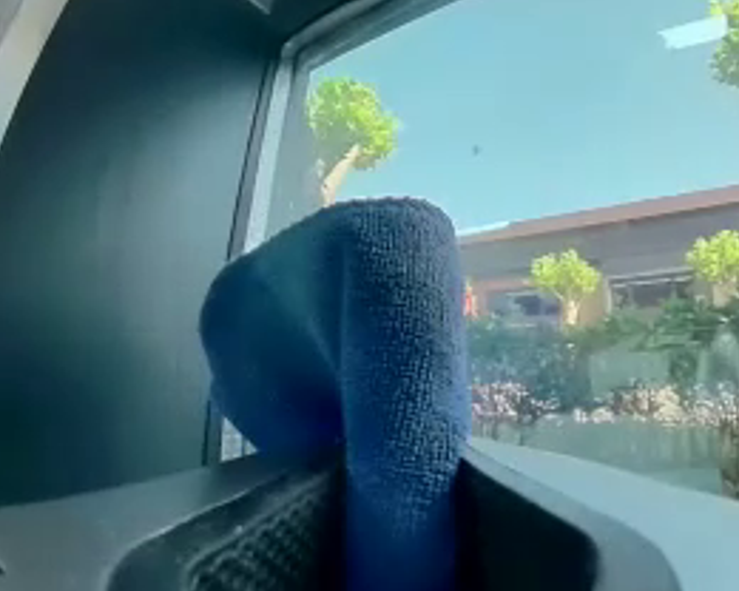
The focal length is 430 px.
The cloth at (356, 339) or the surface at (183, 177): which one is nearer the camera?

The cloth at (356, 339).

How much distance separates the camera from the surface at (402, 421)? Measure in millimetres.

88 mm.

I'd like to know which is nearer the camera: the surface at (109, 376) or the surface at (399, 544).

The surface at (399, 544).

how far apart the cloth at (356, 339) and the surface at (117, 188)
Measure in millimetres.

141 mm.

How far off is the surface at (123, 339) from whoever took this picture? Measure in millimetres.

174 mm.

